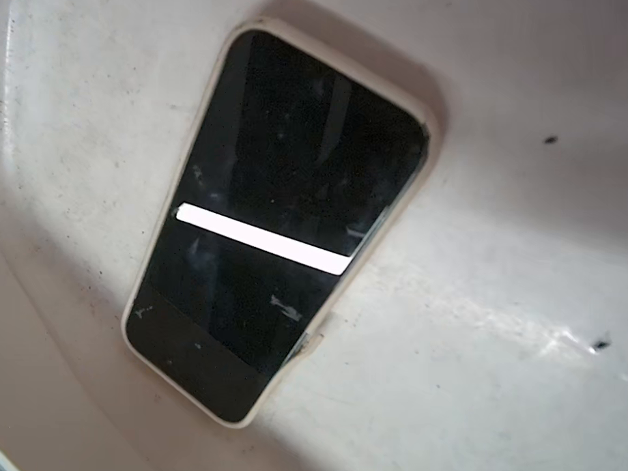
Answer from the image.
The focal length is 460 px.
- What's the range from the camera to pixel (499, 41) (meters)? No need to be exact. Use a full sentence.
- Pixel (499, 41) sits 0.15 m from the camera.
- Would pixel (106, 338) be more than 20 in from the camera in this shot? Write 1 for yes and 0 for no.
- 0
